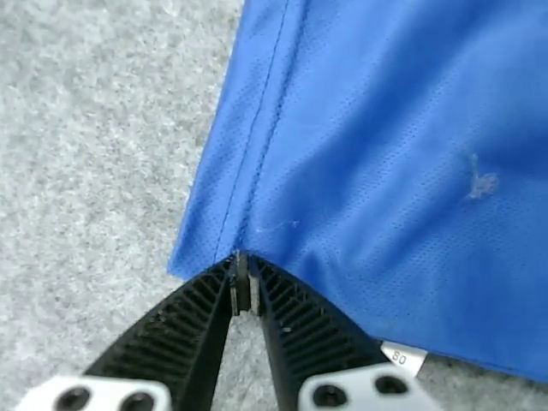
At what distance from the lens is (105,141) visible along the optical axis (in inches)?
5.10

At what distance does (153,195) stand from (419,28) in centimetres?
9.6

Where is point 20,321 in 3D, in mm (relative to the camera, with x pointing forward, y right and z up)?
(133, -83, -41)

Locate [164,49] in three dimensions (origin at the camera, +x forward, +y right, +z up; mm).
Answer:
(127, -32, 49)

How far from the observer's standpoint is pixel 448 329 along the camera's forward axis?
11.9 centimetres

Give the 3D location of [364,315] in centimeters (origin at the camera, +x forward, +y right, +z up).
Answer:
(12.1, 3.1, -3.6)

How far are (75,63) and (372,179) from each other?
0.338 ft

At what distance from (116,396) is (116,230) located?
0.068m

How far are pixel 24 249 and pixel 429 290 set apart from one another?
0.132 meters

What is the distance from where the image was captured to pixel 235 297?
0.371 ft

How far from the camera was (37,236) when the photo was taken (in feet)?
0.433

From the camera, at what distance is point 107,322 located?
0.132 m

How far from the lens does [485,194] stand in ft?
0.379

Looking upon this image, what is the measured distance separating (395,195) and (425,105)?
2.8 centimetres

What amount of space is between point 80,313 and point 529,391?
0.494ft

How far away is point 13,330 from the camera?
5.26 inches

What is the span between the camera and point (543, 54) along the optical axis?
11.0 centimetres

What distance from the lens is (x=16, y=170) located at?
13.1 centimetres
